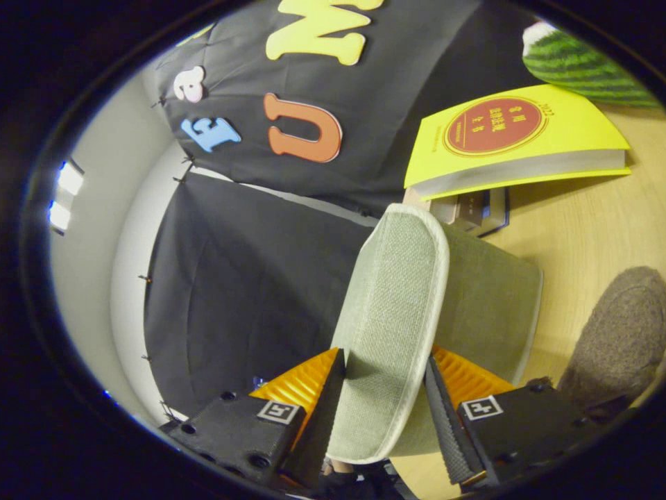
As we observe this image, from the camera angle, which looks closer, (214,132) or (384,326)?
(384,326)

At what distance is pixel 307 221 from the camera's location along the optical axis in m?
1.065

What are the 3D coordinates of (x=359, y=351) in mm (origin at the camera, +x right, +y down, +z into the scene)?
(12, 64, 110)

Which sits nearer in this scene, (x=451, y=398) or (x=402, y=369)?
(x=451, y=398)

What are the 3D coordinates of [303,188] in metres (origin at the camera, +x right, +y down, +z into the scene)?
(-0.149, -0.329, 1.020)

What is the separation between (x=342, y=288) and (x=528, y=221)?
0.843 metres

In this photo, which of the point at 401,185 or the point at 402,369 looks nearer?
the point at 402,369

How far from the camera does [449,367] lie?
3.28 inches

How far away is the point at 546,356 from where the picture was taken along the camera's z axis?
0.111 meters

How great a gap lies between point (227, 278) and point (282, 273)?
0.304 m

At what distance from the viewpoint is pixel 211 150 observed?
946mm

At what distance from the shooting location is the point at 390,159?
62.9cm

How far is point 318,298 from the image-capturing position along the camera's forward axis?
980 mm

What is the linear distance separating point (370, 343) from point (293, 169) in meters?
0.922

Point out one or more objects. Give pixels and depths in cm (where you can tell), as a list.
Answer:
- light wooden counter (630, 222)
- black cloth wall (242, 292): 100.7 cm
- thick yellow book (519, 139): 13.5 cm
- soft storage box (495, 305): 12.9 cm

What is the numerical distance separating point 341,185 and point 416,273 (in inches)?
33.17

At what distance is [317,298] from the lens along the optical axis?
979 mm

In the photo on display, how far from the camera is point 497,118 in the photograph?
6.50 inches
